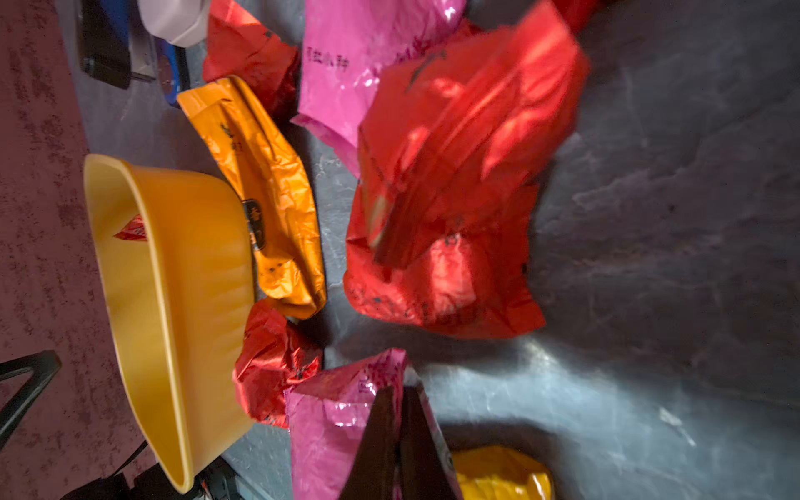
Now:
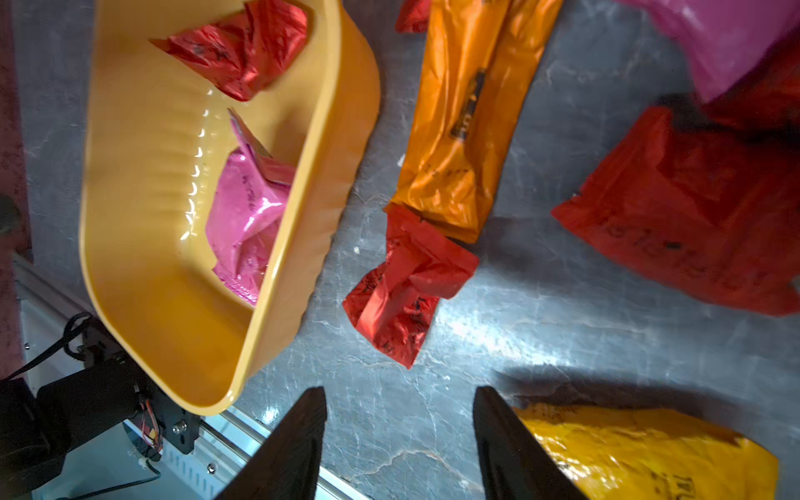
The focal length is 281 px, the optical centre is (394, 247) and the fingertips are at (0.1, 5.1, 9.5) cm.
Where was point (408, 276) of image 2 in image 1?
[251, 361]
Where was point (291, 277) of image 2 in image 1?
[202, 375]
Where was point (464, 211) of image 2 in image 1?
[300, 291]
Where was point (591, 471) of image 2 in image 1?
out of view
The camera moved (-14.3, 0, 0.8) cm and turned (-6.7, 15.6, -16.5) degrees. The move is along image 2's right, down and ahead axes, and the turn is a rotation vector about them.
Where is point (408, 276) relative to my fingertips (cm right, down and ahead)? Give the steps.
Match in image 1: (251, 361)
Lens distortion: small
Corrected for the turn = (251, 361) rotated by (6.7, -15.6, 16.5) degrees = (115, 280)
Shift in x = 115 - 408 = -293 px
Pixels from centre = 115 - 394 = -279 px
Depth = (focal length * move right - pixels from centre * move ahead) / shift = (281 * (-14.3) - (-279) * 0.8) / (-293) = (-4018.3 - (-223.2)) / (-293) = -3795.1 / (-293) = 13.0 cm
Right of the camera = (x - centre x) * depth / focal length = (408 - 394) * 13.0 / 281 = 0.6 cm
Down from the camera = (y - centre y) * depth / focal length = (276 - 247) * 13.0 / 281 = 1.3 cm
Offset = (right, down, depth) - fingertips = (0.6, 1.3, 13.0) - (0.1, 5.1, 9.5) = (0.5, -3.8, 3.5) cm
Is that point where the fingertips would close? no
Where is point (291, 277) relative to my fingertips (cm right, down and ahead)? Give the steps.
Match in image 1: (202, 375)
Lens distortion: small
Corrected for the turn = (202, 375) rotated by (6.7, -15.6, 16.5) degrees = (38, 283)
Shift in x = 38 - 291 = -253 px
Pixels from centre = 38 - 394 = -356 px
Depth = (focal length * move right - pixels from centre * move ahead) / shift = (281 * (-14.3) - (-356) * 0.8) / (-253) = (-4018.3 - (-284.8)) / (-253) = -3733.5 / (-253) = 14.8 cm
Right of the camera = (x - centre x) * depth / focal length = (291 - 394) * 14.8 / 281 = -5.4 cm
Down from the camera = (y - centre y) * depth / focal length = (277 - 247) * 14.8 / 281 = 1.6 cm
Offset = (right, down, depth) - fingertips = (-5.4, 1.6, 14.8) - (0.1, 5.1, 9.5) = (-5.5, -3.5, 5.3) cm
Is that point where the fingertips would close? no
